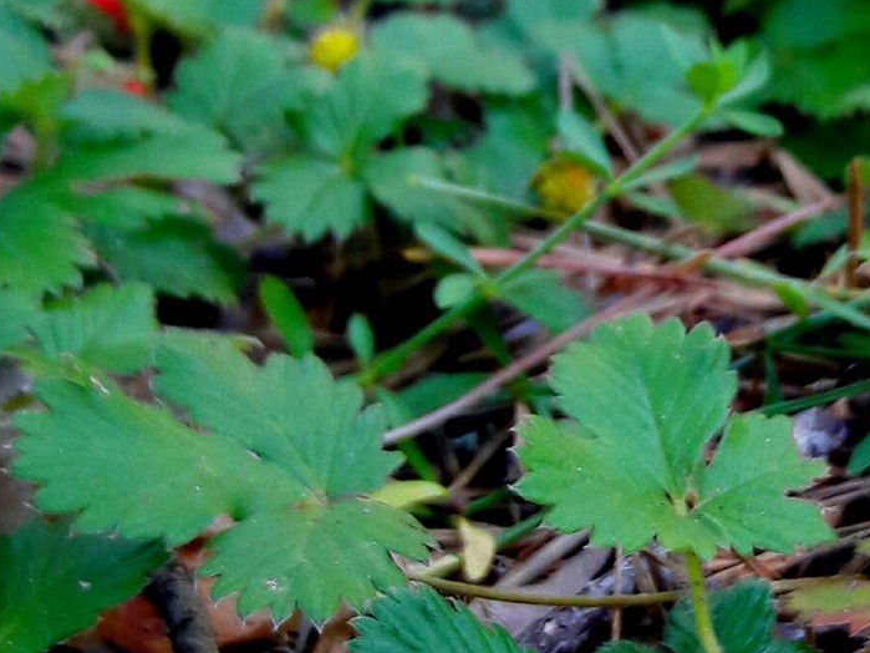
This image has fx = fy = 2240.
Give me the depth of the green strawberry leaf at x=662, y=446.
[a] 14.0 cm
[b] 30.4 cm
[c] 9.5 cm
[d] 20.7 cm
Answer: [d] 20.7 cm
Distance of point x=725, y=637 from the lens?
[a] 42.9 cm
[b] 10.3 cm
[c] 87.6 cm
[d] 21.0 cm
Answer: [d] 21.0 cm
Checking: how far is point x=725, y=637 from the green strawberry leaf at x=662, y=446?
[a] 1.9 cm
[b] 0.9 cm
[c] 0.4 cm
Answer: [a] 1.9 cm
